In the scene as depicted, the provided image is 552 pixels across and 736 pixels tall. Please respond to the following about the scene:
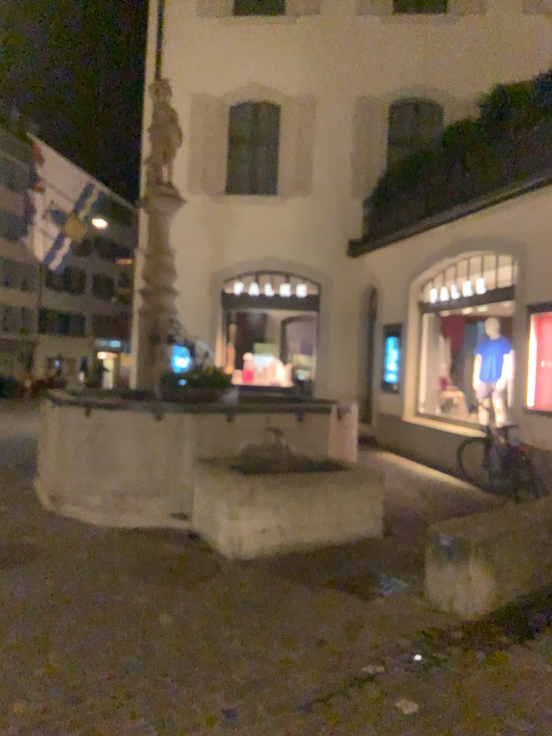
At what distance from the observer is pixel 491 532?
3939 mm

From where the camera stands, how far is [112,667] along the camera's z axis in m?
3.11

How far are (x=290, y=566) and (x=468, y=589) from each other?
132cm

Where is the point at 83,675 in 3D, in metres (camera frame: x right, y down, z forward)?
(-0.93, 1.54, 3.03)

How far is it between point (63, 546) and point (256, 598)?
1613 mm

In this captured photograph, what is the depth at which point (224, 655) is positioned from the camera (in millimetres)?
3244

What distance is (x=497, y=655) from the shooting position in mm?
3295

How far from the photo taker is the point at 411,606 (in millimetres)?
3895

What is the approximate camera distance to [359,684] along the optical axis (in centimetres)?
298

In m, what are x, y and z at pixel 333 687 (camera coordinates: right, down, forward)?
(0.28, 1.55, 2.96)

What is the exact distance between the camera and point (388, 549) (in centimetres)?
490

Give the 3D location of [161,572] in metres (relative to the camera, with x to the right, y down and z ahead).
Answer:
(-0.79, 1.47, 4.32)

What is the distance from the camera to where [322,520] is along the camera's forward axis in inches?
196

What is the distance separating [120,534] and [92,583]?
0.83m

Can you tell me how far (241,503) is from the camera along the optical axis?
4797 millimetres
